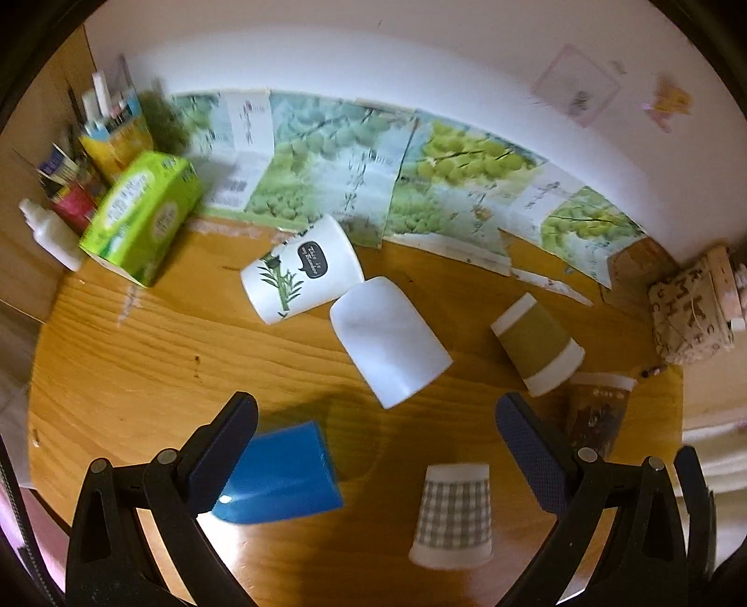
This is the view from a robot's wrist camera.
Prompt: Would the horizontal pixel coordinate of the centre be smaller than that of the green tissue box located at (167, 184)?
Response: No.

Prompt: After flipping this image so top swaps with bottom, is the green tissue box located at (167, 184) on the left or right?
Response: Left.

